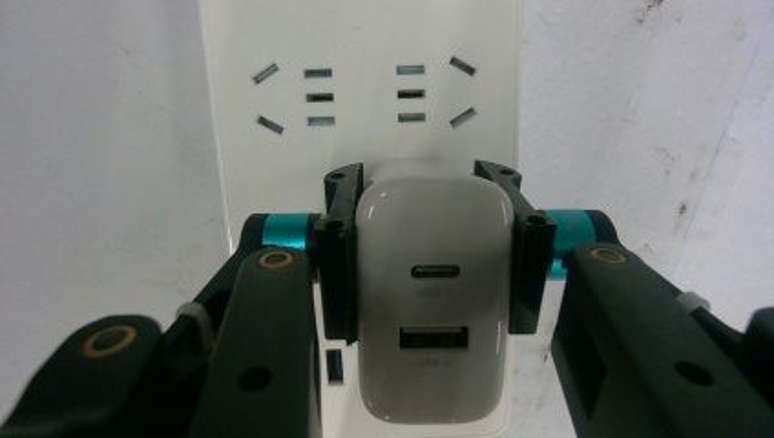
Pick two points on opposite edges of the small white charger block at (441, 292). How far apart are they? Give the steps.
True size: about 2.5 cm
Endpoints: (358, 292), (508, 292)
Size in pixels = 508 - 358 = 150 px
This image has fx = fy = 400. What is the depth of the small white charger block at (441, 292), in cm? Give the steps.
Depth = focal length * true size / size in pixels = 400 * 2.5 / 150 = 6.7 cm
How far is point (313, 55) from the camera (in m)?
0.107
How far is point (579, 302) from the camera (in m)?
0.055
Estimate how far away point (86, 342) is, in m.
0.041
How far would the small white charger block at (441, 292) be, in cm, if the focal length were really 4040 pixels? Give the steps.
Depth = focal length * true size / size in pixels = 4040 * 2.5 / 150 = 67.3 cm
